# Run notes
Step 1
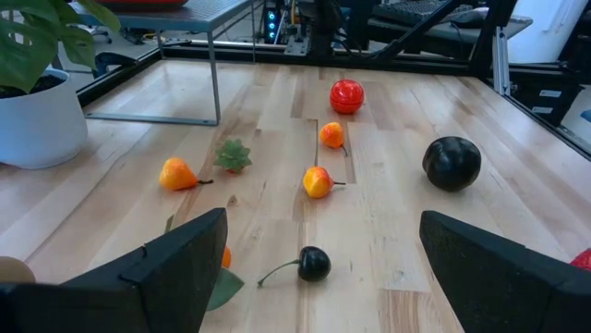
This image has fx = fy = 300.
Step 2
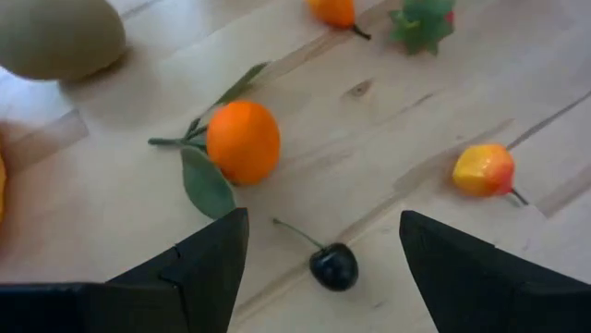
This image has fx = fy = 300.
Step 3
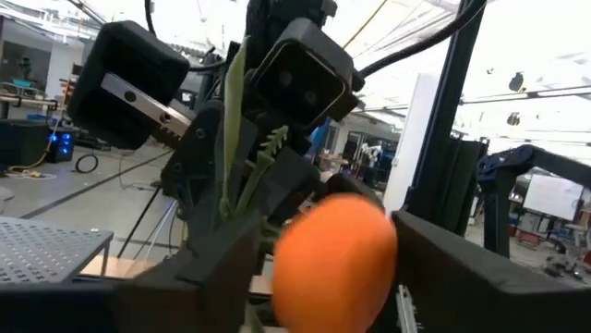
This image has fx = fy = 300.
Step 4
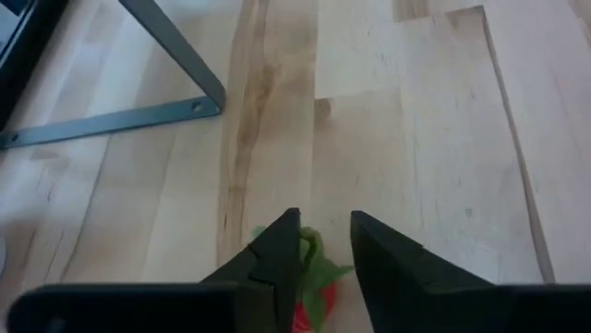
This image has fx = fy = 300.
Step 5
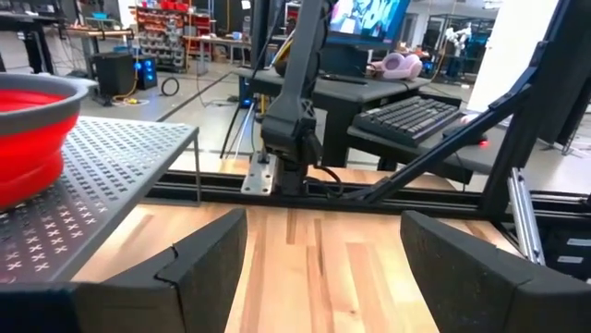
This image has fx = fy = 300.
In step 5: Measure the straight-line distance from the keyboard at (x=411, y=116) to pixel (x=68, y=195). ~72.2 centimeters
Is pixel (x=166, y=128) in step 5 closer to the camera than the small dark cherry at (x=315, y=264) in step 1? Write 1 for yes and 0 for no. 0
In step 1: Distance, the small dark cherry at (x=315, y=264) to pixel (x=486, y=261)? ~15.1 centimeters
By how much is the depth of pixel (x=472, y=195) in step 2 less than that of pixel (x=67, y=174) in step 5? 10.7 centimeters
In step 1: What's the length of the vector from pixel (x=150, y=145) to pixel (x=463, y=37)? ~77.4 centimeters
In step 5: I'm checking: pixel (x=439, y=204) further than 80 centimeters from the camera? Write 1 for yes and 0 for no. 0
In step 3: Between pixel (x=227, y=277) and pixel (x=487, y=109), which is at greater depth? pixel (x=487, y=109)
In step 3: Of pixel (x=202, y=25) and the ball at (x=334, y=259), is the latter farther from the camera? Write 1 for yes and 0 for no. 0
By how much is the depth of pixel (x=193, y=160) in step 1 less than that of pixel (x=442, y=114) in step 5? 48.5 centimeters
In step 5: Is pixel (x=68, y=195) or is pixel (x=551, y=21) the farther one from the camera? pixel (x=551, y=21)
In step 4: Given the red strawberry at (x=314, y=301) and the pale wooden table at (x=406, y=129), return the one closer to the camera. the red strawberry
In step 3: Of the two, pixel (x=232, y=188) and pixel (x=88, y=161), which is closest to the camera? pixel (x=232, y=188)
